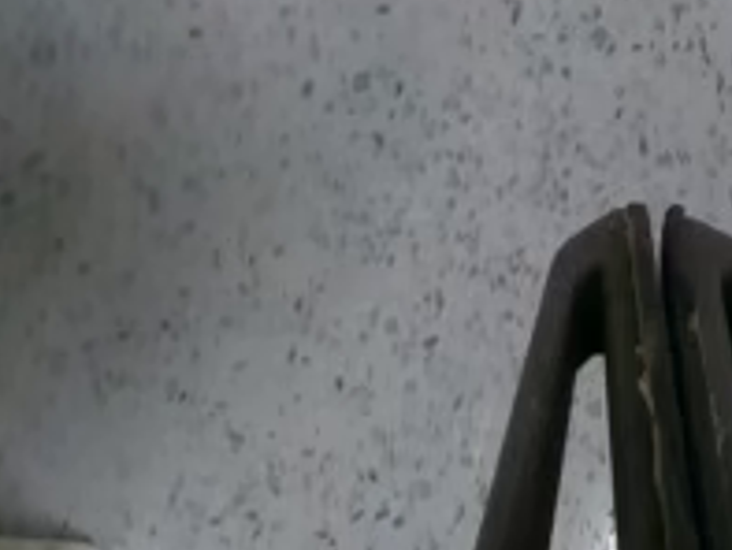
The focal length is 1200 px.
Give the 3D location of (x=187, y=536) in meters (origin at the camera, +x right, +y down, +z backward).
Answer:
(-0.045, 0.069, -0.322)

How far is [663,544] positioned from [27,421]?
263 mm

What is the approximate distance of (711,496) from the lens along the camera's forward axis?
0.275 ft

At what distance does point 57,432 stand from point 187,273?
53mm

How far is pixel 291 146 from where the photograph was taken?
319mm

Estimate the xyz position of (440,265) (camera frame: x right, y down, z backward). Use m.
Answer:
(0.021, -0.002, -0.318)

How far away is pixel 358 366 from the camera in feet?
1.05

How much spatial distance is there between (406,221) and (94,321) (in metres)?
0.08

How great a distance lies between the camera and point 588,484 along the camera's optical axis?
12.47 inches

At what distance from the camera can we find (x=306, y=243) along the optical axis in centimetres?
31.9

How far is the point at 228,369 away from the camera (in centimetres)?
32.1

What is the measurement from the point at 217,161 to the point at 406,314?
2.46 inches

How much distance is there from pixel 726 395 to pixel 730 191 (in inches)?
9.33

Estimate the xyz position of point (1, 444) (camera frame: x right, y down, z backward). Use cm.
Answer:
(-9.1, 4.4, -32.3)

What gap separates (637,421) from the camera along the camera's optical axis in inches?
3.68

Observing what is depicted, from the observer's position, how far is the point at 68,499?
1.060 feet

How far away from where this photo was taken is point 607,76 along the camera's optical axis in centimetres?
31.5

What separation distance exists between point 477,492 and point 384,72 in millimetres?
114
